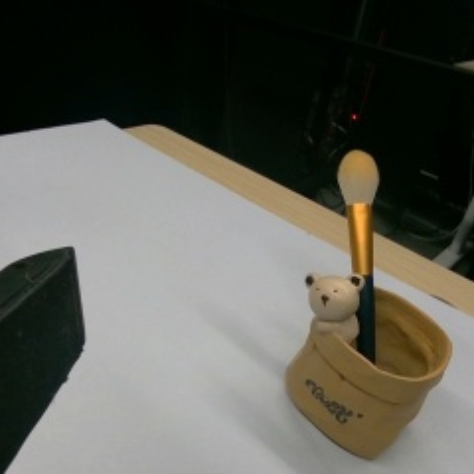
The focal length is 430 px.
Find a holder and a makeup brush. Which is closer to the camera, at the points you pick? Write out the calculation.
Holder: pixel (356, 397), depth ≈ 23.4 cm
Makeup brush: pixel (358, 178), depth ≈ 26.4 cm
Depths: 23.4 < 26.4
Closer to the camera: holder
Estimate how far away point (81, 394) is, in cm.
27.0
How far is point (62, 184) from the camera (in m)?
0.488
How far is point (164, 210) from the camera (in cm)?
47.2
